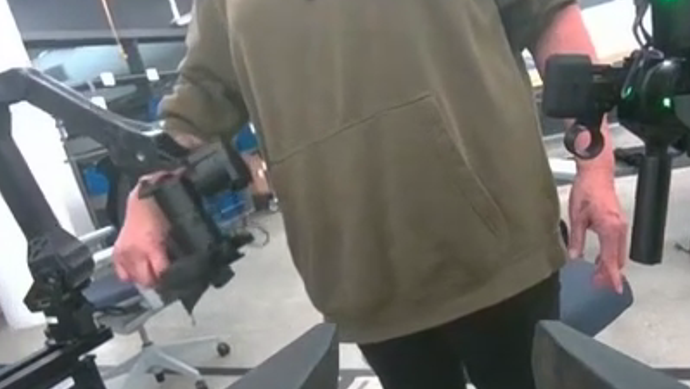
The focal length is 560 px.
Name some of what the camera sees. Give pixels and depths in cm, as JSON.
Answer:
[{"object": "person", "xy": [388, 128], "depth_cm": 59.1}]

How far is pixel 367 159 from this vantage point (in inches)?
23.77

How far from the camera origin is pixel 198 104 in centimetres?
69.6

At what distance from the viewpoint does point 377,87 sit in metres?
0.584

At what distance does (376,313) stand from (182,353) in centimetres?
231.5

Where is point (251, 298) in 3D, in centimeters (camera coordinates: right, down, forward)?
(-52.7, 59.5, 321.4)

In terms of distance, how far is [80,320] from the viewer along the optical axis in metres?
0.825

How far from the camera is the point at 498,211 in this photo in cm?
59.9

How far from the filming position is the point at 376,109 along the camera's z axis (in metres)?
0.590

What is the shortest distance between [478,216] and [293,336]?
82.32 inches

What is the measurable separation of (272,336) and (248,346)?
0.119m

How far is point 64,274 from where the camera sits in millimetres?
807

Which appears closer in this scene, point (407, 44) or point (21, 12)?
point (407, 44)

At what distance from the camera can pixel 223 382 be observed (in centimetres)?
233.8

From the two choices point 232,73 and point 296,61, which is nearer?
point 296,61

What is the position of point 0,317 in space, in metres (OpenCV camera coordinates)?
(-2.529, 0.913, 4.260)

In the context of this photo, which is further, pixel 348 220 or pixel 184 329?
pixel 184 329

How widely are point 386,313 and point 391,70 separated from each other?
0.921 ft
